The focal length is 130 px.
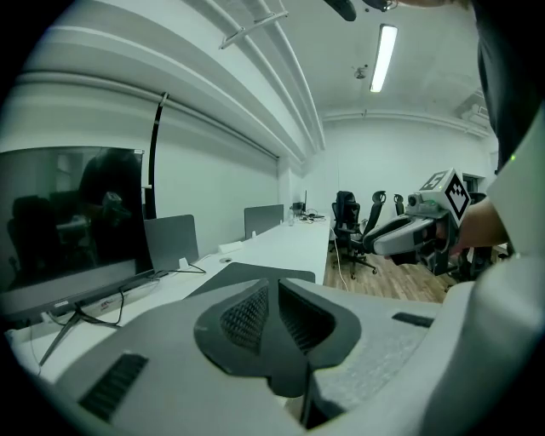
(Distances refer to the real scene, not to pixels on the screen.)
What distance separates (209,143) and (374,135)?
10.379 feet

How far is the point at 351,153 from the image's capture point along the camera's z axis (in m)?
2.401

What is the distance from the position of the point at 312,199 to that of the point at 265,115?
2.095m

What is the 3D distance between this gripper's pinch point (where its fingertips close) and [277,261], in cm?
55.0

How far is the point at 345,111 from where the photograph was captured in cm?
201.0

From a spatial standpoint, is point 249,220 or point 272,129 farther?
point 272,129

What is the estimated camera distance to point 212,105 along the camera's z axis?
2.406 ft

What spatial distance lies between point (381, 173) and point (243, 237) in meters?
2.950

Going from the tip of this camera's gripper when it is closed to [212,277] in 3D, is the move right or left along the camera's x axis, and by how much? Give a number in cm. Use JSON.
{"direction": "left", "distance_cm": 26.0}

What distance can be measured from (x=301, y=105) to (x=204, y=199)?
2768 mm

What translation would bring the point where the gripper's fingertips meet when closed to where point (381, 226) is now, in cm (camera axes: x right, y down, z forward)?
(19.1, -3.7, 8.5)

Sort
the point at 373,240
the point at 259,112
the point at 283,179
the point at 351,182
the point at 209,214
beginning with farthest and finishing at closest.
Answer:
the point at 351,182 → the point at 283,179 → the point at 259,112 → the point at 209,214 → the point at 373,240

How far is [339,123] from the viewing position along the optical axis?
93.77 inches

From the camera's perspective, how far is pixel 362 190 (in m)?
2.403

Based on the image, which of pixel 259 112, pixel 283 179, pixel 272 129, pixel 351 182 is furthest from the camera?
pixel 351 182

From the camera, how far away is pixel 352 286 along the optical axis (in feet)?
4.484

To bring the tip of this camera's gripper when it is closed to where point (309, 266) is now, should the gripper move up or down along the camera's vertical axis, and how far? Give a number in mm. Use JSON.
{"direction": "down", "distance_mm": 180}

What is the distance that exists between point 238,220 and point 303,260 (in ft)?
2.764

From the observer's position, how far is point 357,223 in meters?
1.975

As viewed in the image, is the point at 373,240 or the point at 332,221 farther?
the point at 332,221

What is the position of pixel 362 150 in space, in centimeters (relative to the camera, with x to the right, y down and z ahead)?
(192.5, -144.0, 227.6)

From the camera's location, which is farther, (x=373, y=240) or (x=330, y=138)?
(x=330, y=138)

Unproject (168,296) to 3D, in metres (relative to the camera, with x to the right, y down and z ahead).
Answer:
(-0.360, 0.275, 0.328)

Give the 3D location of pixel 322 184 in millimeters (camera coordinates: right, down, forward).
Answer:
(1116, -740, 2773)

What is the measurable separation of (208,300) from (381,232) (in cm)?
25.2

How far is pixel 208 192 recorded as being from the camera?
0.957 meters

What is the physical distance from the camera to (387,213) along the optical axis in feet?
7.223
